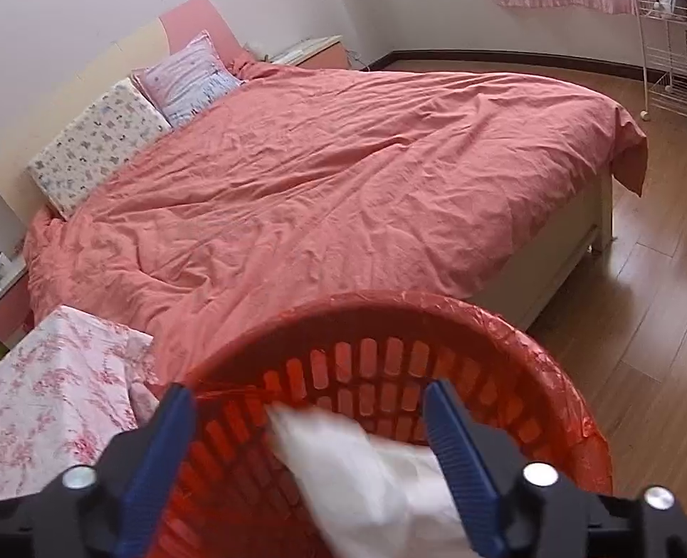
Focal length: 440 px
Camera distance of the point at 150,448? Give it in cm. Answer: 8.7 centimetres
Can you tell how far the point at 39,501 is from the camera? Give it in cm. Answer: 6.1 centimetres
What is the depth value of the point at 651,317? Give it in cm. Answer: 91.3 centimetres
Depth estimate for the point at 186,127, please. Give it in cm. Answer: 182.7 centimetres
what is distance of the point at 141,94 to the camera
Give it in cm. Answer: 185.4 centimetres
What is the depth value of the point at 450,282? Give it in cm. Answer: 63.7 centimetres
